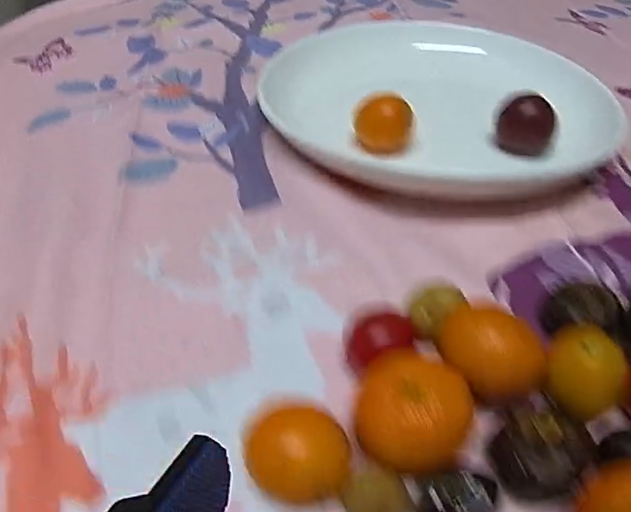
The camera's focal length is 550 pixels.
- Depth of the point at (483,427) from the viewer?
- approximately 0.205 meters
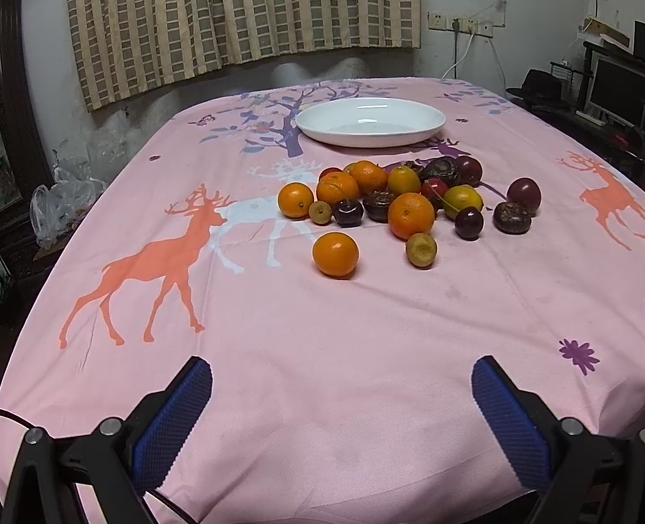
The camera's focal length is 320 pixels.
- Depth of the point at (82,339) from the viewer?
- approximately 0.229 meters
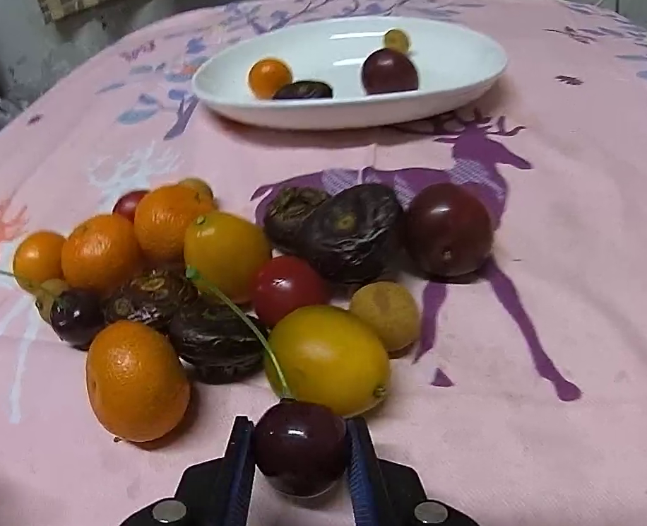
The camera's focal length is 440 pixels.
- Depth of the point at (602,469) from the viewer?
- approximately 0.111 meters
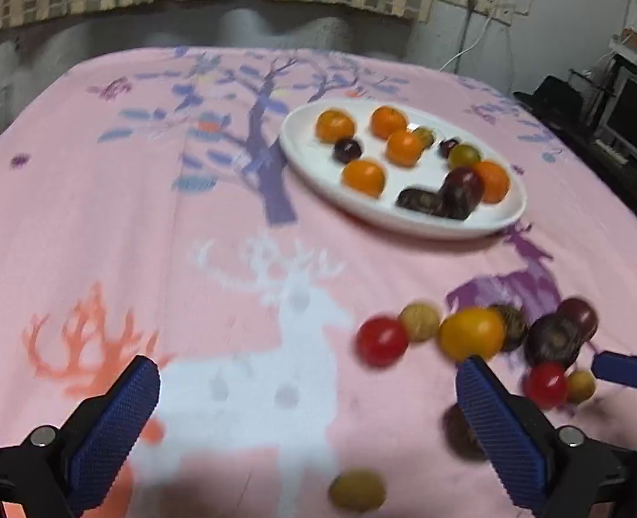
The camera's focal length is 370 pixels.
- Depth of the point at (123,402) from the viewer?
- approximately 0.082 meters
